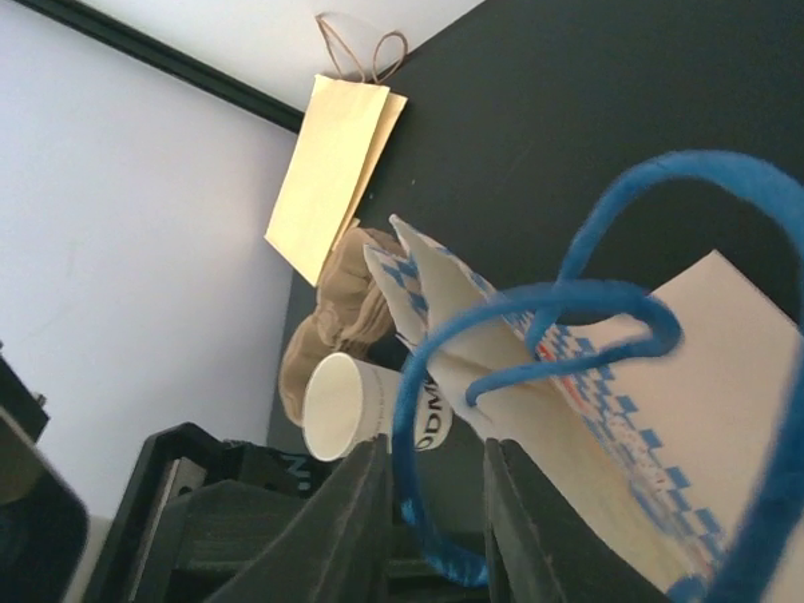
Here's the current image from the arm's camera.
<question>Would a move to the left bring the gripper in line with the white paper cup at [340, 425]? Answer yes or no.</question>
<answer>Yes.</answer>
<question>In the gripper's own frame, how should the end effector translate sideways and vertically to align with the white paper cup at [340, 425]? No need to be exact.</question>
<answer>0.08 m to the left, 0.23 m down.</answer>
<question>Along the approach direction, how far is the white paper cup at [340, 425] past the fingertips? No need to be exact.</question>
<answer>~0.28 m.</answer>
